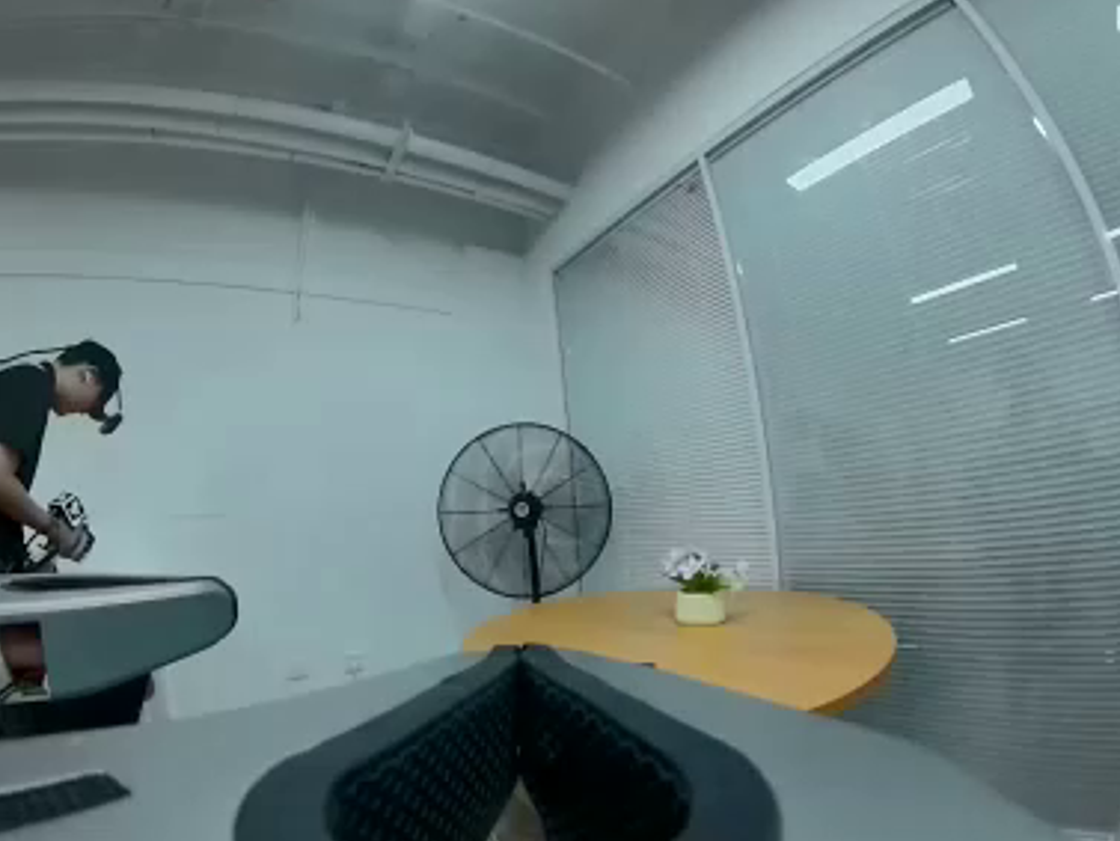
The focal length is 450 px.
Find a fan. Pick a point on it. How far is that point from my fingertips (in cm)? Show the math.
Where the fingertips would meet: at (491, 636), depth ≈ 10.7 cm
Fan: at (521, 500), depth ≈ 201.4 cm
Forward = object depth − fingertip depth = 201.4 − 10.7 = 190.7 cm
Right of the fingertips ≈ 1.8 cm
Down from the fingertips ≈ 28.5 cm
Straight-line distance = √(forward² + right² + down²) = √(190.7² + 1.8² + 28.5²) = 192.8 cm
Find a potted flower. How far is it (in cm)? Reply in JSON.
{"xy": [699, 580], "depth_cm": 102.4}
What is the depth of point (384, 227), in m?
2.389
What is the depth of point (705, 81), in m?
1.572
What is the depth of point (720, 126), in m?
1.533
